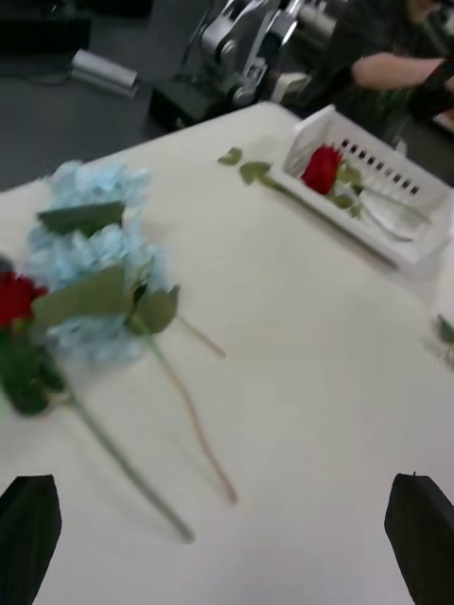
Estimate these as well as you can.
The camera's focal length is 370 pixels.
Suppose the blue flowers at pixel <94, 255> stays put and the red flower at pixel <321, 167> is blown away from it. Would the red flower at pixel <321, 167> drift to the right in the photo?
Yes

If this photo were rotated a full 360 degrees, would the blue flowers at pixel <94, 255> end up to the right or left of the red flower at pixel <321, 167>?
Left

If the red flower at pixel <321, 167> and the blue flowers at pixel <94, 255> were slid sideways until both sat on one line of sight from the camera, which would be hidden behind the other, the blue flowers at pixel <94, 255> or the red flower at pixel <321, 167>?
The red flower

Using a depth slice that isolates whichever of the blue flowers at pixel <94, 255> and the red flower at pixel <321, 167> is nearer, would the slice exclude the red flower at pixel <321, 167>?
Yes

